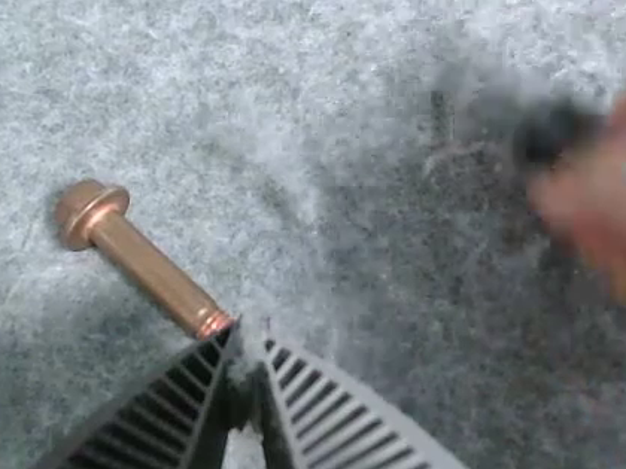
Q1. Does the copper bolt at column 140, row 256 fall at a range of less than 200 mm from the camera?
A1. Yep

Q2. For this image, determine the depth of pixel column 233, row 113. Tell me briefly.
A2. Pixel column 233, row 113 sits about 192 mm away.

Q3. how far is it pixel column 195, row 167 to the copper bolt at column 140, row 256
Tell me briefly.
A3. Just about 33 mm.

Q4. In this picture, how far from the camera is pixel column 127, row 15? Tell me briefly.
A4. Maybe 204 mm.

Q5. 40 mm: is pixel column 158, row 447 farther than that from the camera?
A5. Yep

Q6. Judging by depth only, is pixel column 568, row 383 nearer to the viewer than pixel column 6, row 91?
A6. Yep

